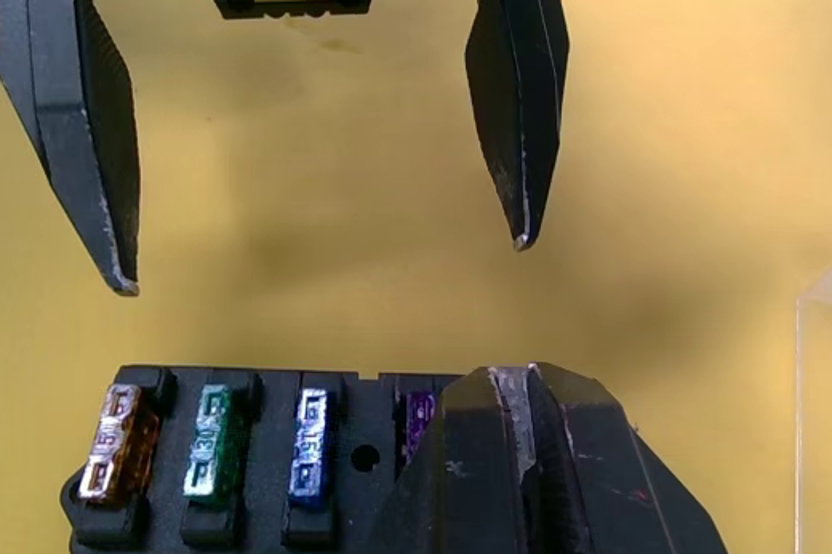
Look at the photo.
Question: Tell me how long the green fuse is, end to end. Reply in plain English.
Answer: Measured along its longest side, the green fuse is about 2.0 cm.

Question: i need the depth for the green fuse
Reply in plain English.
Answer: Measured from the camera, the green fuse is 10.6 cm away.

